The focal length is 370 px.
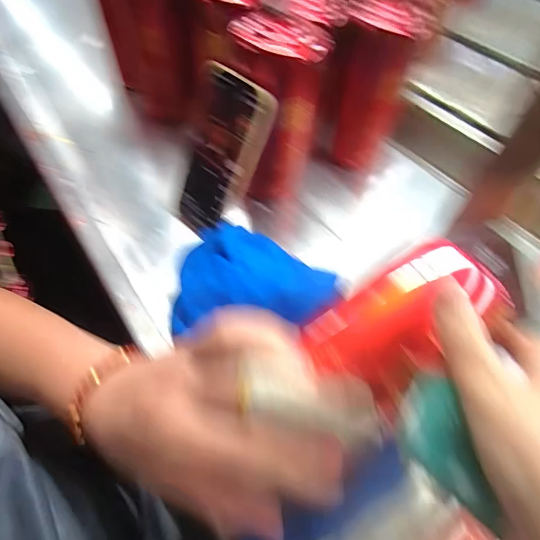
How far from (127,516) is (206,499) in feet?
0.504

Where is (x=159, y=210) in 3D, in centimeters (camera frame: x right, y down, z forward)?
(-12.7, -6.8, 41.8)

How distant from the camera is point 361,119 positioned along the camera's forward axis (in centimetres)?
44.7

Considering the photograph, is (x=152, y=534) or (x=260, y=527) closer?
(x=260, y=527)

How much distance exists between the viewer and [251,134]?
1.095ft

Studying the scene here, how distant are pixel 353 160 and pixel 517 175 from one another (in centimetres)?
27.5

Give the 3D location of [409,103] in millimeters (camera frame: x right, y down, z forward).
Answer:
(191, -227, 499)

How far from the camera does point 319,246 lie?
453 mm

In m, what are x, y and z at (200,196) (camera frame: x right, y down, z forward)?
(-0.074, -0.079, 0.391)

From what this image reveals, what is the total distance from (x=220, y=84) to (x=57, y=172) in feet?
0.780

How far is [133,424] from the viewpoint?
194 mm

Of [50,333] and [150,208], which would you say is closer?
[50,333]

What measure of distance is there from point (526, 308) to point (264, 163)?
0.931ft

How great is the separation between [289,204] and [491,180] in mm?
233

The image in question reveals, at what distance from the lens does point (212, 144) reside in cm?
36.4

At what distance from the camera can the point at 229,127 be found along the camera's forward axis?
0.353 m

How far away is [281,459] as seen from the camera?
0.170 meters

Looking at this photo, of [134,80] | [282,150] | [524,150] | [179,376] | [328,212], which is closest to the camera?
[179,376]

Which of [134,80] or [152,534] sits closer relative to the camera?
[152,534]

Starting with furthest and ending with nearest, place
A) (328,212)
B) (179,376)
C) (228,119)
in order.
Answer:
1. (328,212)
2. (228,119)
3. (179,376)

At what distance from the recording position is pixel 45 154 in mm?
455

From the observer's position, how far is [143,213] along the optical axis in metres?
0.420

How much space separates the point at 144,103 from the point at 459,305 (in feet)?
1.726
